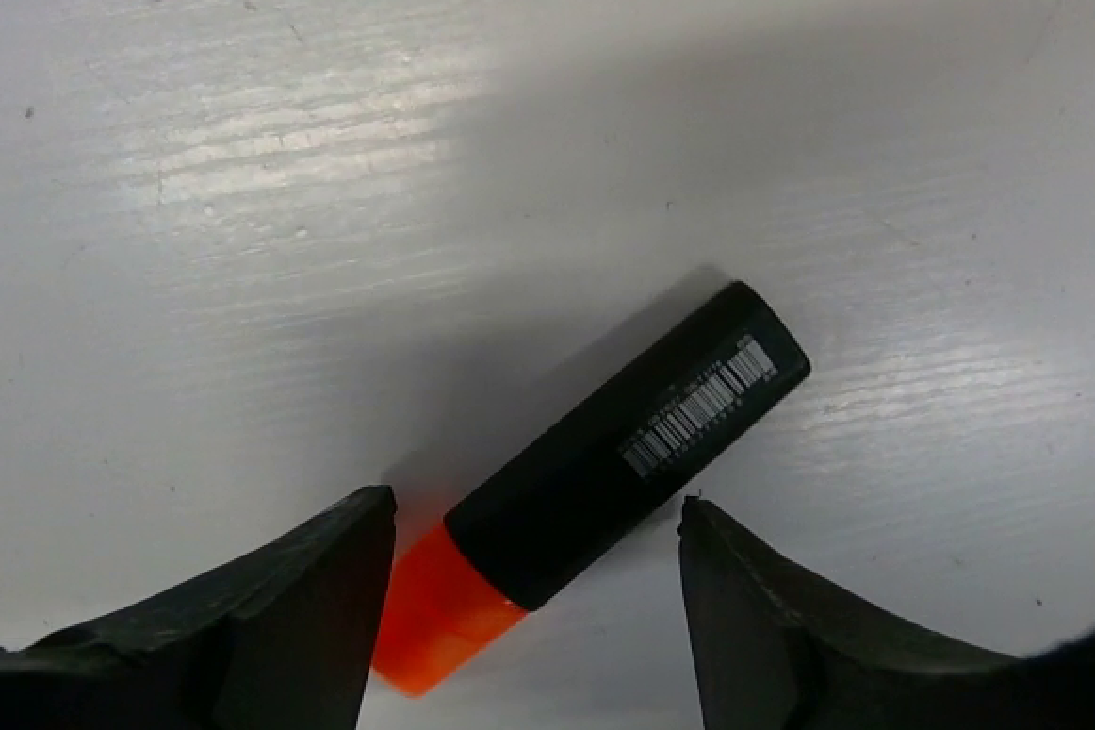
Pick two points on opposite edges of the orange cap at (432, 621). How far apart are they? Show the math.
Physical span ≈ 2.3 cm
Edges: (390, 578), (469, 659)
Span in pixels = √((469 - 390)² + (659 - 578)²) = 113 px
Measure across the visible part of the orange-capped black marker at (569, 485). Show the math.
Physical span ≈ 2.4 cm
Edges: (534, 442), (615, 540)
Span in pixels = √((615 - 534)² + (540 - 442)²) = 127 px
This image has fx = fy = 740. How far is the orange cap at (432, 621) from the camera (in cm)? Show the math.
Depth = focal length · physical span / span in pixels = 740 · 2.3 / 113 = 15.1 cm
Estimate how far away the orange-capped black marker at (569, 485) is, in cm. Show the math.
Depth = focal length · physical span / span in pixels = 740 · 2.4 / 127 = 14.0 cm
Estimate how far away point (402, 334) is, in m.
0.14
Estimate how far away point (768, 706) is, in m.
0.08
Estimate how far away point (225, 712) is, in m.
0.08
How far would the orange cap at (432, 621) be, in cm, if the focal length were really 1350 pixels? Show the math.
Depth = focal length · physical span / span in pixels = 1350 · 2.3 / 113 = 27.5 cm
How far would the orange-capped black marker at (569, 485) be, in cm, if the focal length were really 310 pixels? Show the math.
Depth = focal length · physical span / span in pixels = 310 · 2.4 / 127 = 5.9 cm
